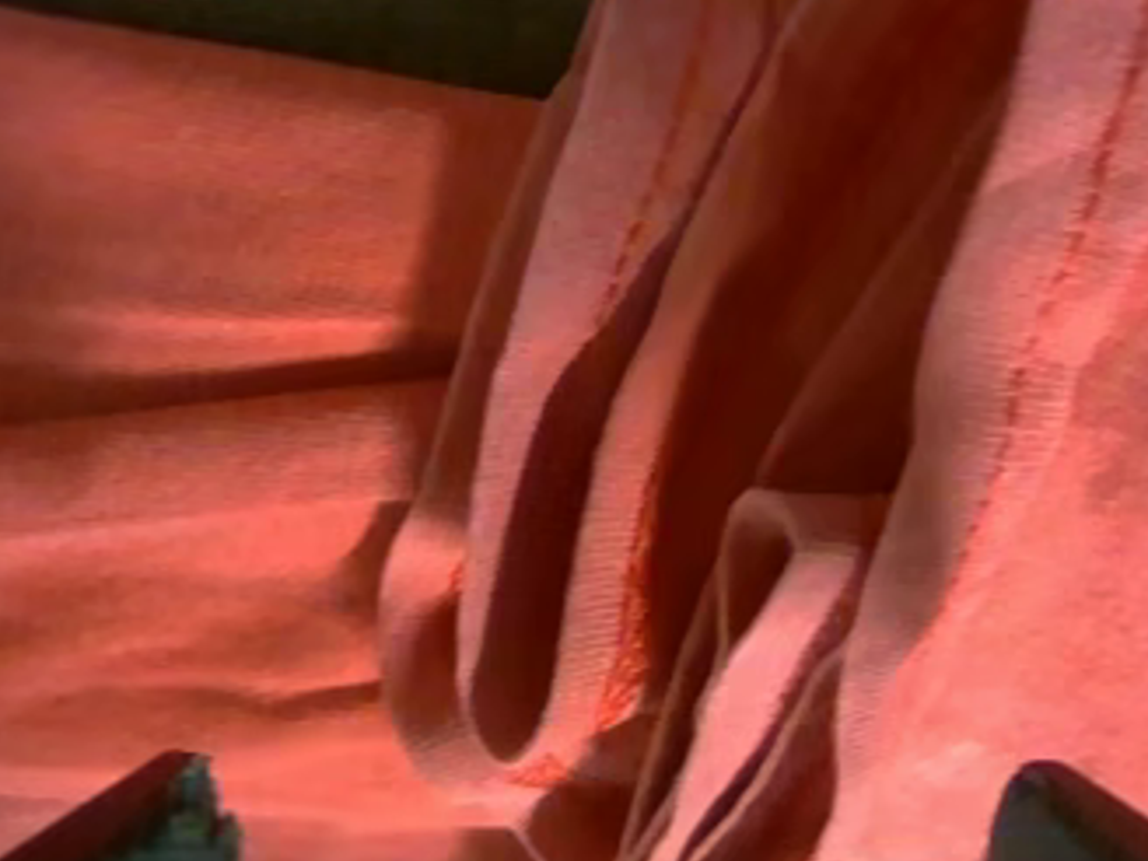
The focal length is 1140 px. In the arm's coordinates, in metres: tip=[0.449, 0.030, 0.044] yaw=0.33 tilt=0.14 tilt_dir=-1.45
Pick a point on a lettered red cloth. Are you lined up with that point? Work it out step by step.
Lettered red cloth: pixel (162, 327)
Going straight down, the gripper lands at: (612, 632)
Error right in the image ≈ -0.045 m
Error up in the image ≈ 0.026 m
Image right, in the arm's axes = (cos(yaw), sin(yaw)) = (cos(0.33), sin(0.33)) = (0.946, 0.324)
Image up, in the arm's axes = (-sin(yaw), cos(yaw)) = (-0.324, 0.946)
Move = error right * image right + error up * image up = -0.045 * (0.946, 0.324) + 0.026 * (-0.324, 0.946) = (-0.051, 0.010) m
Target = tip + move = (0.449, 0.030) + (-0.051, 0.010) = (0.398, 0.040) m
Length of the move = sqrt((-0.051)^2 + 0.010^2) = 0.052 m
Lined up (within 0.02 m)? 0.052 >= 0.02, so no
